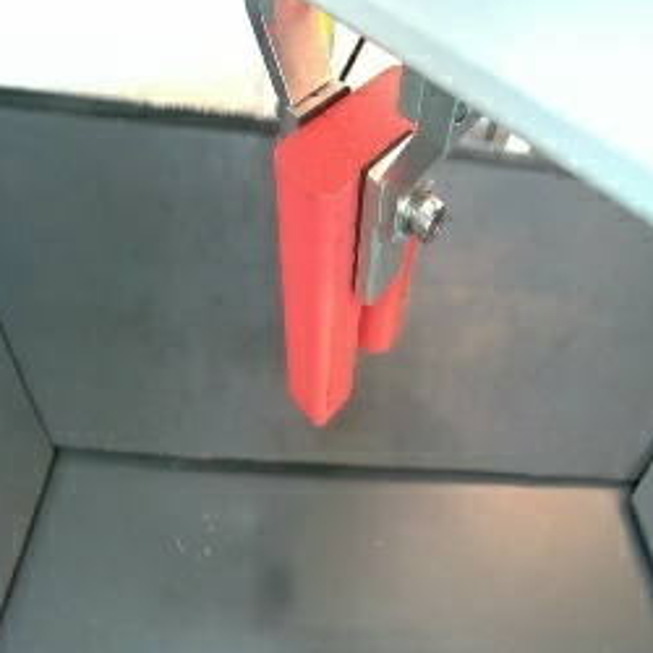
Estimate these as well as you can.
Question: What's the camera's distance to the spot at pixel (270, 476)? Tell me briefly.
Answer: About 34.6 cm.

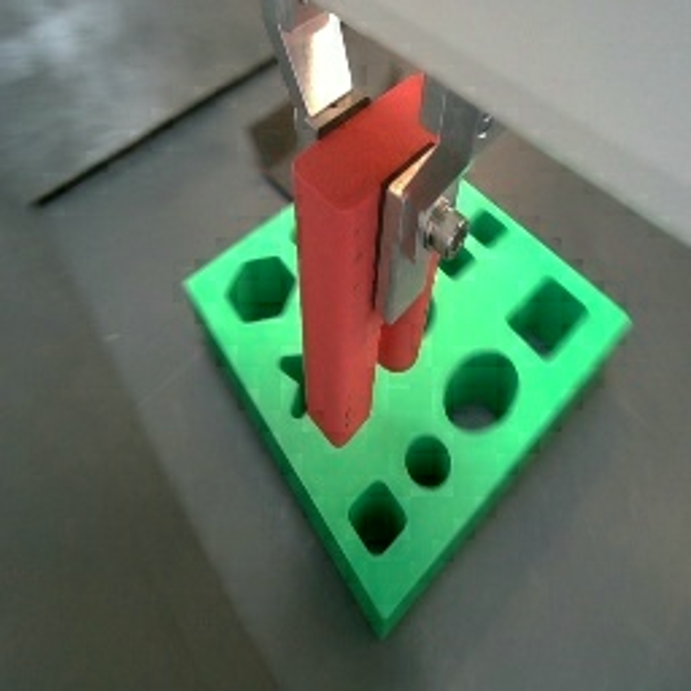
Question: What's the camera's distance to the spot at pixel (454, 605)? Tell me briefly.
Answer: About 25.9 cm.

